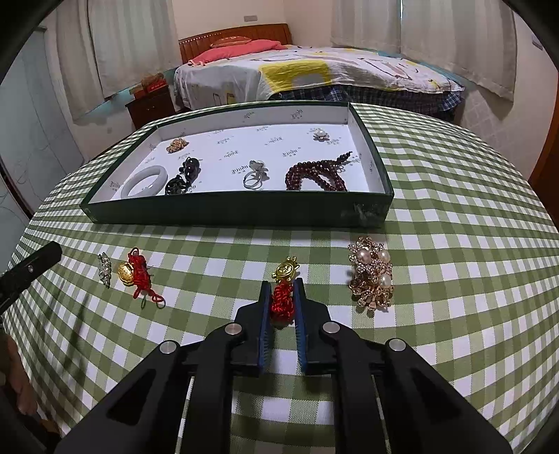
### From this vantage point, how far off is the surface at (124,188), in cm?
approx. 21.8 centimetres

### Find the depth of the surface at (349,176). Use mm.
approx. 195 millimetres

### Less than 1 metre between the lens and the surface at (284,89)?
yes

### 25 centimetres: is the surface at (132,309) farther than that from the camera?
no

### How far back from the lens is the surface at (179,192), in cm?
approx. 19.8 centimetres

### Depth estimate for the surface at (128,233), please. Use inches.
approx. 7.0 inches

